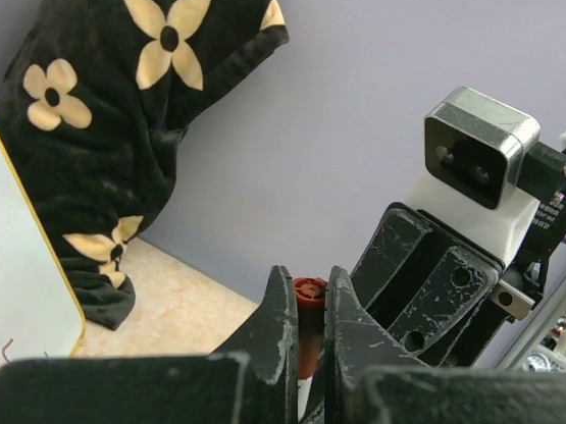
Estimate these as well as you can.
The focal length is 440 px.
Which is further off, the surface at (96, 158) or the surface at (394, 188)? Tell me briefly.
The surface at (394, 188) is the farther one.
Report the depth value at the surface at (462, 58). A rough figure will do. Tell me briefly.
It's about 70 centimeters away.
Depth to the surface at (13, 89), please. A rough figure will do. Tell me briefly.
66 centimeters.
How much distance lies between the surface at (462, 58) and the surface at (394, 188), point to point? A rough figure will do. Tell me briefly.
roughly 24 centimeters
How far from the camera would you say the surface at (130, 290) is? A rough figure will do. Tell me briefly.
About 69 centimeters.
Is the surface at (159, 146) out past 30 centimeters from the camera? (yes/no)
yes
